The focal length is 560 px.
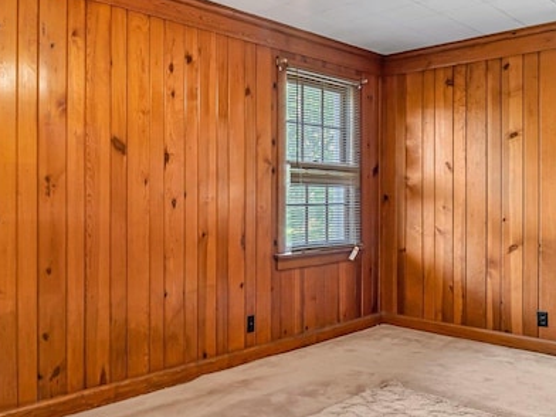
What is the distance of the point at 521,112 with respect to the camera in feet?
14.7

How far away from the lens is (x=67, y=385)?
9.55 ft

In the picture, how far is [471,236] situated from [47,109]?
3.49 meters

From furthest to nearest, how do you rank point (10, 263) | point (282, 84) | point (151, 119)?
point (282, 84) > point (151, 119) > point (10, 263)

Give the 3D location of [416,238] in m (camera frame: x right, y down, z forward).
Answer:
(1.20, 0.26, 5.07)

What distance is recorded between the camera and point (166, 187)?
3.39m

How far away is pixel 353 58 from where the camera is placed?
4.87 m

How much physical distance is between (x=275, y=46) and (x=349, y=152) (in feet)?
4.01

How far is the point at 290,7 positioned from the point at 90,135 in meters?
1.65

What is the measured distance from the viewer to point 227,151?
149 inches

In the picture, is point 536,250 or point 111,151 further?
point 536,250

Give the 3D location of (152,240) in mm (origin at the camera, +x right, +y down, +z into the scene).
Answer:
(-759, 192, 3309)

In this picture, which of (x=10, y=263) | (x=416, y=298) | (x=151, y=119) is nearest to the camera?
(x=10, y=263)

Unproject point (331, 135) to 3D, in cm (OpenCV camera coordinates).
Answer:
(44, -61, 472)

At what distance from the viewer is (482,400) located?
131 inches

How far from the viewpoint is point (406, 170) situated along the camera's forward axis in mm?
5116

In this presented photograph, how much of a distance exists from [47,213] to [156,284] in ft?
2.73

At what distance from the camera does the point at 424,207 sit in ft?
16.5

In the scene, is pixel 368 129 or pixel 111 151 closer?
pixel 111 151

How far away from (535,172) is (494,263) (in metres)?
0.78

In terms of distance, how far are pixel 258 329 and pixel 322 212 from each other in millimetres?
1144

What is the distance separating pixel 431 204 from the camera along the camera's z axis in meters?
4.98

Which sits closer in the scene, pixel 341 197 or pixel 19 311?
pixel 19 311
